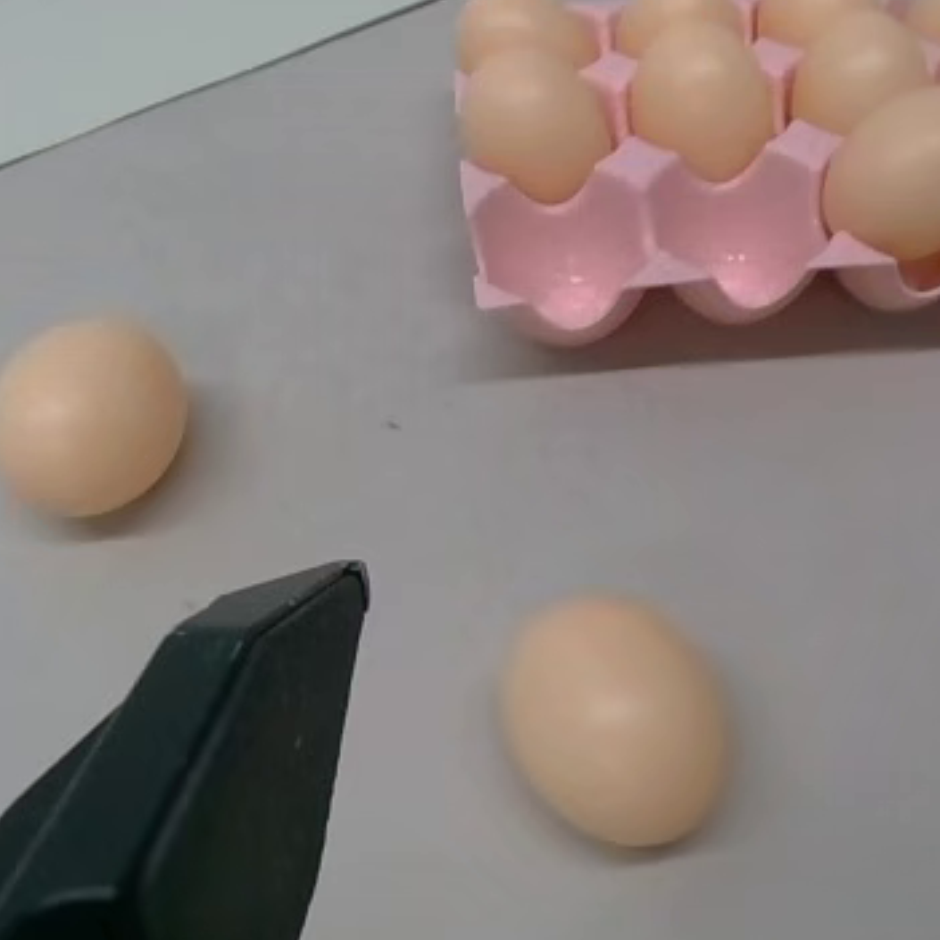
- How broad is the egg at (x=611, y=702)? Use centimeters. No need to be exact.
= 4
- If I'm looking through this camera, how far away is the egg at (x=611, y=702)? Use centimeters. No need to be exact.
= 18
